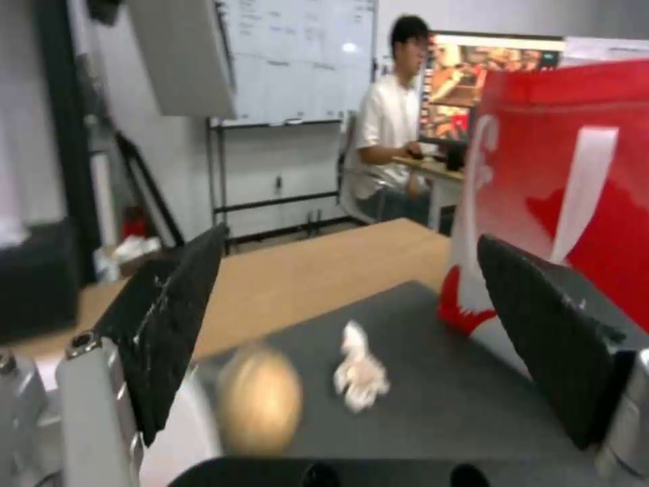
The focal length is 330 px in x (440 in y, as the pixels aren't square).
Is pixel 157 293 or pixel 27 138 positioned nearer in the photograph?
pixel 157 293

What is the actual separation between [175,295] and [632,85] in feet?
1.092

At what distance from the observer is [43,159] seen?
0.708 m

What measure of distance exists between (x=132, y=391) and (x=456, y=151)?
163.1 cm

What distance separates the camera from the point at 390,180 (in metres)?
1.967

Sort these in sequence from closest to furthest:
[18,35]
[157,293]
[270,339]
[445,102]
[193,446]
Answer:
[157,293] → [193,446] → [270,339] → [18,35] → [445,102]

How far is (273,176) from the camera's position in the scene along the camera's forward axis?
121.92 inches

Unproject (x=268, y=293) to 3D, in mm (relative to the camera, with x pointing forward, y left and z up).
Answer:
(586, 98, -62)

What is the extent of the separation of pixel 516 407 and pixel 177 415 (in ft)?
1.147

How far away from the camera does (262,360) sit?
0.334 meters

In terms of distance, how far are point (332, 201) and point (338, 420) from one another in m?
3.130

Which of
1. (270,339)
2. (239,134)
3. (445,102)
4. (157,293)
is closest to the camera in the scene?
(157,293)

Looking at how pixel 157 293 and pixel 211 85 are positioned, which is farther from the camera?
pixel 211 85

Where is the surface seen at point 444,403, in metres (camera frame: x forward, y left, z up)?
(0.375, -0.138, -0.134)

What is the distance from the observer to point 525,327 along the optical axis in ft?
0.320

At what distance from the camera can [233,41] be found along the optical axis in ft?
8.347

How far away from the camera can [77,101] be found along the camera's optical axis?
2.056 feet

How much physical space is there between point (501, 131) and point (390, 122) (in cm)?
179.0

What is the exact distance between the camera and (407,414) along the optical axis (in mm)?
363

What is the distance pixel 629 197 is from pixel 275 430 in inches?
13.14

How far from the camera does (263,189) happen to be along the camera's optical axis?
10.064ft

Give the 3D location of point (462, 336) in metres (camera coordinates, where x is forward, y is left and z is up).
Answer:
(0.484, -0.204, -0.099)

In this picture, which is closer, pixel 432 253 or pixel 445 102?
pixel 432 253
